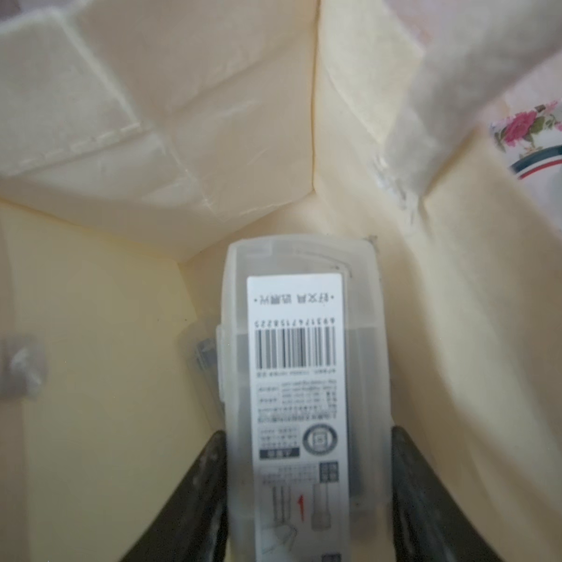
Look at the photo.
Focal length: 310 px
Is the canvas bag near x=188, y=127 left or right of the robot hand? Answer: That's left.
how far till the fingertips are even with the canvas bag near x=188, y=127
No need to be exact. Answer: 5 cm ahead.
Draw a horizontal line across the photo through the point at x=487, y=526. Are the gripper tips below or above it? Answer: In the photo, the gripper tips are above the point at x=487, y=526.
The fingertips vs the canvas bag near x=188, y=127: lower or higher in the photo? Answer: In the photo, the fingertips appear lower than the canvas bag near x=188, y=127.
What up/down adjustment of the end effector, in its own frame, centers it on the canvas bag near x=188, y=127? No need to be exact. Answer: Go 8 cm up.
